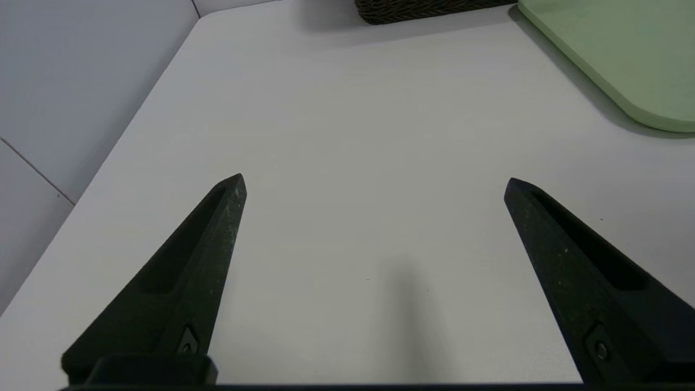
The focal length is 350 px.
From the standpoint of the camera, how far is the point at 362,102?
0.32 meters

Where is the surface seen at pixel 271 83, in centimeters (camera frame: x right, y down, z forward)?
(-8.0, -12.1, 37.0)

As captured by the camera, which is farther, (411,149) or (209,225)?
(411,149)

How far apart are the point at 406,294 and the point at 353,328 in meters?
0.03

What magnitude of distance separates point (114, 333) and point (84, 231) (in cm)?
24.4

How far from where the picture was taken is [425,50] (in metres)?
0.37

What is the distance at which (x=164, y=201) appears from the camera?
26.7cm

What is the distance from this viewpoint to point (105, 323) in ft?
0.22

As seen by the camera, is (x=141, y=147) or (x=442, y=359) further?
(x=141, y=147)

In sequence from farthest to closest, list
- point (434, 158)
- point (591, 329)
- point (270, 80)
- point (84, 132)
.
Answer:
point (270, 80)
point (84, 132)
point (434, 158)
point (591, 329)

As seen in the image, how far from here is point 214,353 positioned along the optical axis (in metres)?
0.18

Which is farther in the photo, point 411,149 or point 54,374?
point 411,149

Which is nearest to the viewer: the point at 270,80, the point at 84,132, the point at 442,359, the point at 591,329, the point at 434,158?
the point at 591,329

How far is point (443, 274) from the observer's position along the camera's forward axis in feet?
0.62

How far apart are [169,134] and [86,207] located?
9.6cm

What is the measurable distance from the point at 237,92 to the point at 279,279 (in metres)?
0.24

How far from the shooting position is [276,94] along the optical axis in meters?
0.35

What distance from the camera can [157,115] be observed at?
361mm

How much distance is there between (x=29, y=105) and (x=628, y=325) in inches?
14.59

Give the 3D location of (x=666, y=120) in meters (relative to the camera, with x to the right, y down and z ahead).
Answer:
(0.215, -0.052, 0.233)

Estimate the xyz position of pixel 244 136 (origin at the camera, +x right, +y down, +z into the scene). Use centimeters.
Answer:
(-9.1, -5.5, 31.1)

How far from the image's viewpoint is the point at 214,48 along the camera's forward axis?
0.46 m

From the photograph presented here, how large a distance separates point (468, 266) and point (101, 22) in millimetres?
417
